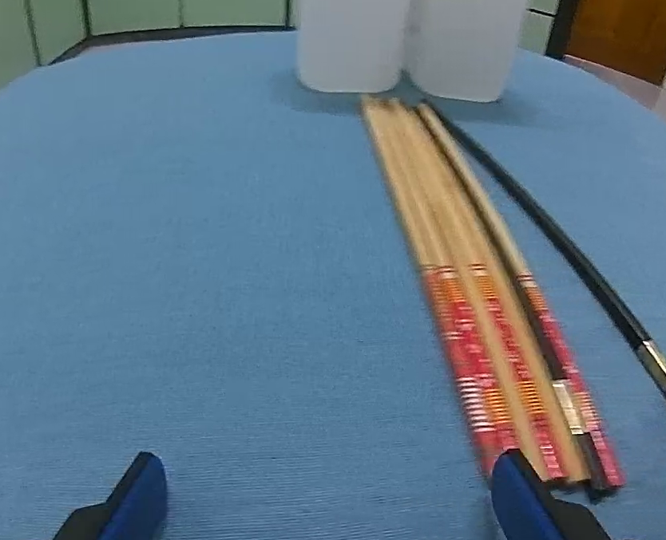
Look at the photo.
**Depth order question: does the point at (25,108) come after the point at (108,27) going away from the camera?**
No.

**How far does the point at (49,61) lie from the point of view of this shot?**
153.9 cm.

**Report the point-to-point distance between the point at (519,467) and the point at (25,108).**
33.6 cm.

**how far away is the point at (519,467) from the camera in this shot**
10.0 cm.

**Is the point at (45,30) more in the foreground than the point at (177,404)?**
No.

**please estimate depth for the point at (403,527)**
10.9 cm.

